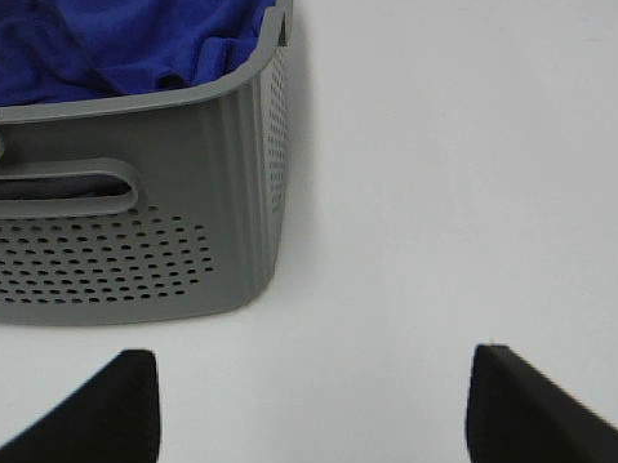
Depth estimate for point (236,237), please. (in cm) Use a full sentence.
Relative to the camera, point (236,237) sits at a depth of 36.3 cm.

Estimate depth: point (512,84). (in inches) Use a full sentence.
Relative to the camera, point (512,84) sits at a depth of 22.8 in.

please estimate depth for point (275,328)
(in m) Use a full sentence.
The estimated depth of point (275,328) from the camera is 0.417 m.

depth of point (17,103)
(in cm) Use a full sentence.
The estimated depth of point (17,103) from the camera is 44.6 cm.

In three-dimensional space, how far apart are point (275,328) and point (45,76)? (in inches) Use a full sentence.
The 3D distance between point (275,328) and point (45,76) comes to 9.8 in.

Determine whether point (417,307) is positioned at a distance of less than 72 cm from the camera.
yes

